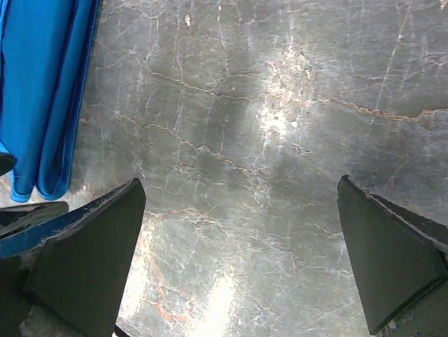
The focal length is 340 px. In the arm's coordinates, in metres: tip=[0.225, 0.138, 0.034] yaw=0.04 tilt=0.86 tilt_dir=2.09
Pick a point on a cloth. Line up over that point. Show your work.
Cloth: pixel (22, 0)
Spot straight below the gripper: (267, 173)
Offset right in the image ≈ -0.182 m
Offset up in the image ≈ 0.104 m
Image right, in the arm's axes = (cos(yaw), sin(yaw)) = (cos(0.04), sin(0.04)) = (0.999, 0.040)
Image up, in the arm's axes = (-sin(yaw), cos(yaw)) = (-0.040, 0.999)
Move = offset right × image right + offset up × image up = -0.182 × (0.999, 0.040) + 0.104 × (-0.040, 0.999) = (-0.186, 0.097) m
Goal = tip + move = (0.225, 0.138) + (-0.186, 0.097) = (0.039, 0.235) m
Length of the move = √((-0.186)² + 0.097²) = 0.210 m
Lined up before the move (within 0.02 m)? 0.210 ≥ 0.02, so no
